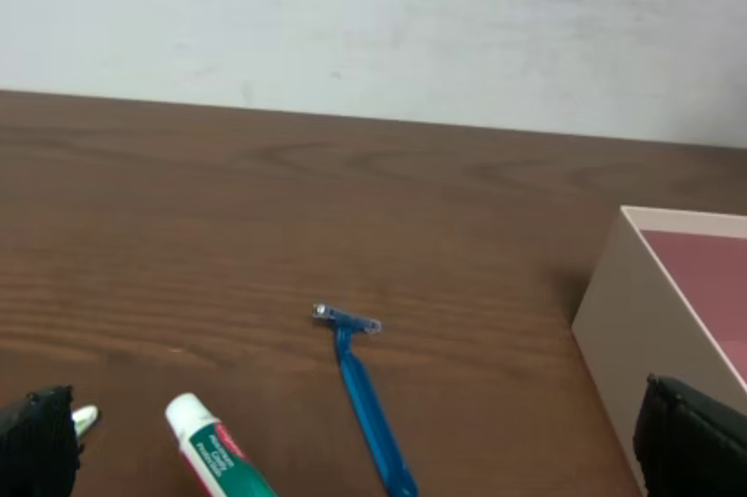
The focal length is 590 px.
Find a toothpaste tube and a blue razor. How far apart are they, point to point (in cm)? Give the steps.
Toothpaste tube: pixel (225, 477), depth ≈ 24.3 cm
Blue razor: pixel (347, 323), depth ≈ 35.1 cm
Difference in the image plane ≈ 6.6 cm
Depth difference = 35.1 - 24.3 = 10.8 cm
Straight-line distance = √(difference in the image plane² + depth difference²) = √(6.6² + 10.8²) = 12.7 cm
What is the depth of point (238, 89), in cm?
60.5
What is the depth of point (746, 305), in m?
0.358
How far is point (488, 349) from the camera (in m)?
0.350
